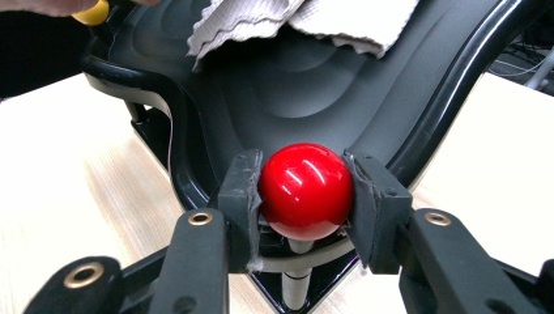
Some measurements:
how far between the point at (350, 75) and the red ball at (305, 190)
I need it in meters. 0.091 meters
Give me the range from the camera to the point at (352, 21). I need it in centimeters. 15.3 centimeters
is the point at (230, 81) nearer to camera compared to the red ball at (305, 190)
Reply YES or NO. NO
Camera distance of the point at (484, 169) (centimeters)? 27.5 centimeters
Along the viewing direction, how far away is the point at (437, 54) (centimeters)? 13.4 centimeters
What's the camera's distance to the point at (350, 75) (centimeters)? 15.1 centimeters
